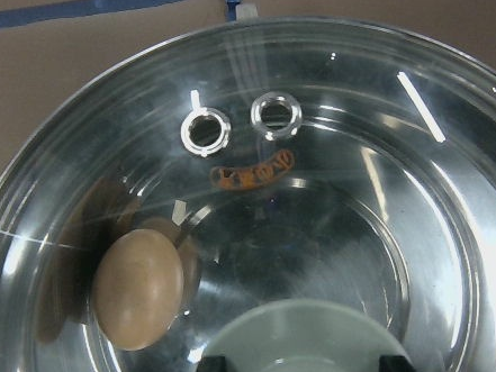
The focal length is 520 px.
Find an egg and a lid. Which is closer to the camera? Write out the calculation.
Egg: pixel (137, 291), depth ~ 23.8 cm
Lid: pixel (304, 196), depth ~ 26.6 cm
Compare the depths: 23.8 < 26.6
Closer to the camera: egg
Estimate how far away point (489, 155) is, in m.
0.20
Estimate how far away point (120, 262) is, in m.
0.24
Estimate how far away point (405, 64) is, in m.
0.19
